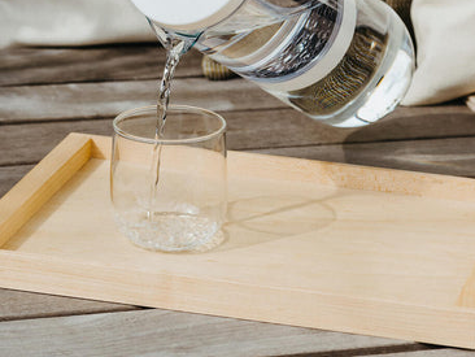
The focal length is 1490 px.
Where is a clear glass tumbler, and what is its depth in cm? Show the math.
Pixel: (169, 178)
Opposite edges: (169, 107), (175, 249)
Size in pixels = sqrt((175 - 169)^2 + (249 - 107)^2) = 142 px
Physical size ≈ 9.8 cm
Depth = focal length * physical size / size in pixels = 1490 * 9.8 / 142 = 102.8 cm
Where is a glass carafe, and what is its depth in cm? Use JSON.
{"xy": [267, 4], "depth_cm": 100.5}
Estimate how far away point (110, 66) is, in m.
1.476
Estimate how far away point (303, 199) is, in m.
1.131
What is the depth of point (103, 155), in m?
1.192
